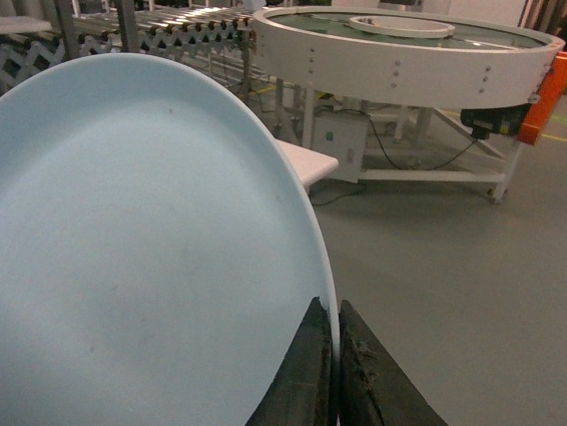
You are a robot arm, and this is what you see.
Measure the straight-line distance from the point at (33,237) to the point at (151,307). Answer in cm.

5.9 cm

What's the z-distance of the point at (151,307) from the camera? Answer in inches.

5.0 in

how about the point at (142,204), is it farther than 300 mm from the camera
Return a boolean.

false

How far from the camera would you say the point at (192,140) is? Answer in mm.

133 mm

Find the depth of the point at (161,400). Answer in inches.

4.7 in

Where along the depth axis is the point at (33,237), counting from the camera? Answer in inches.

5.9 in

